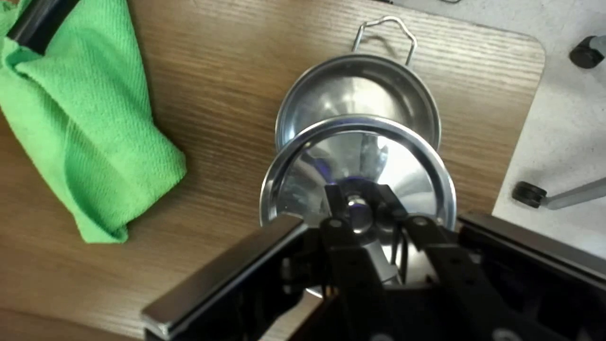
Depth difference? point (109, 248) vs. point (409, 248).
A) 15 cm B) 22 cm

A)

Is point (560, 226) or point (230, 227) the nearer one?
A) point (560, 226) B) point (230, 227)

B)

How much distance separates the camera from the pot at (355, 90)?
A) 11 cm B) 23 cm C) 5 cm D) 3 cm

B)

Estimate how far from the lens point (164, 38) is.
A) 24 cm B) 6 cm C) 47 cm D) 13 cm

A)

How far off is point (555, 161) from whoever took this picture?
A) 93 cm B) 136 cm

A)

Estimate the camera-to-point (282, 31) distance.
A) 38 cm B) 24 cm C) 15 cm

B)

